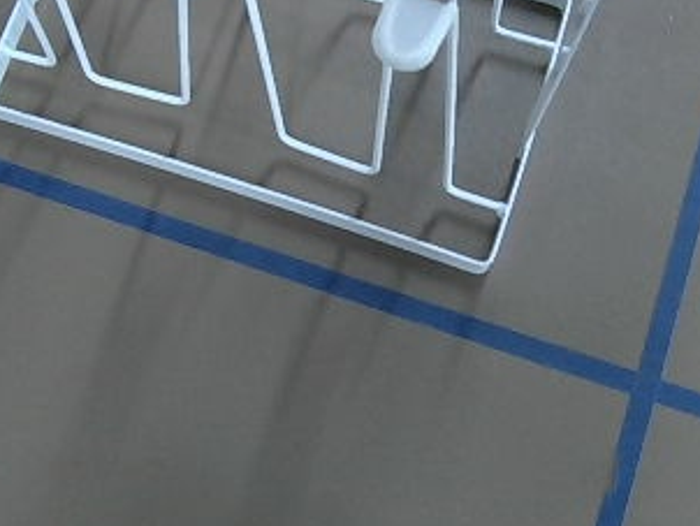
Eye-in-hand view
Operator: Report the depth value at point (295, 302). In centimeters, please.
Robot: 44.6 cm
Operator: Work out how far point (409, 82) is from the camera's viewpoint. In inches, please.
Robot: 18.5 in
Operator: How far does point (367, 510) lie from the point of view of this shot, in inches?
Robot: 16.8 in
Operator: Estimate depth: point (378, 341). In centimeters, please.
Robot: 44.2 cm
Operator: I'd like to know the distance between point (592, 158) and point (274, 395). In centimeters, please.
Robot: 17.0 cm
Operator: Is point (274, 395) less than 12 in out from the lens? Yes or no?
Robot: no
